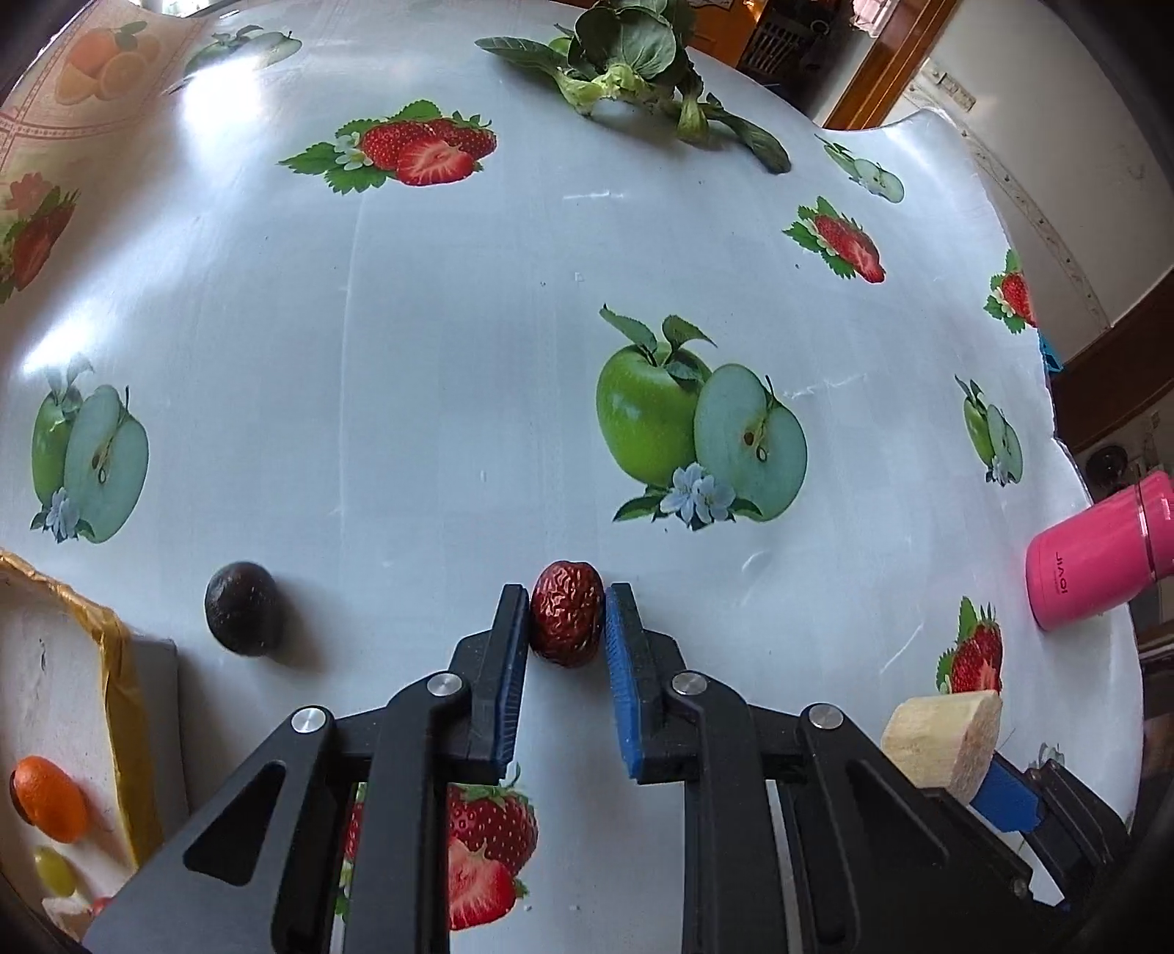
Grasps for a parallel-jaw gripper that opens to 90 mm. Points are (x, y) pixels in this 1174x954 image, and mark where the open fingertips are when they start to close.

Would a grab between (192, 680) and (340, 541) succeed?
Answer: Yes

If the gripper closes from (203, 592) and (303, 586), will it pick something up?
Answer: Yes

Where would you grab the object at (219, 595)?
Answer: [[198, 607], [316, 611]]

